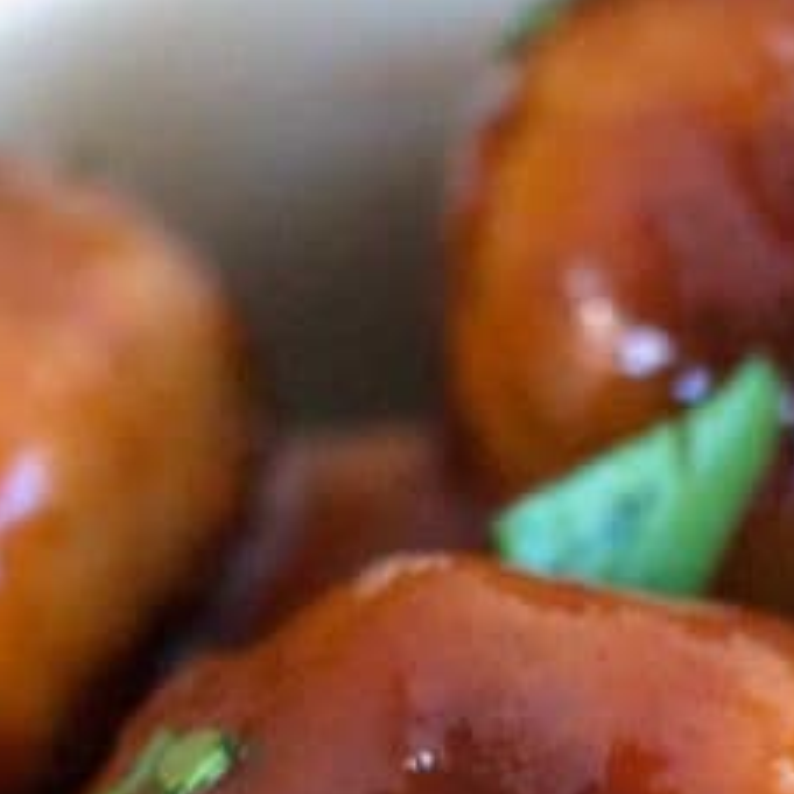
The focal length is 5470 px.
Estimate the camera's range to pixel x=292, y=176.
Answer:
Somewhere near 9.7 inches.
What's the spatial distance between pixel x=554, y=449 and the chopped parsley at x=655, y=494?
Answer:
Approximately 0.3 inches.
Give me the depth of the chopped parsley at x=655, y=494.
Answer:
7.9 inches.
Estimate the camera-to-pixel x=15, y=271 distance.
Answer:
The camera is 8.3 inches from pixel x=15, y=271.
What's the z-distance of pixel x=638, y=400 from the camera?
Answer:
Approximately 8.0 inches.
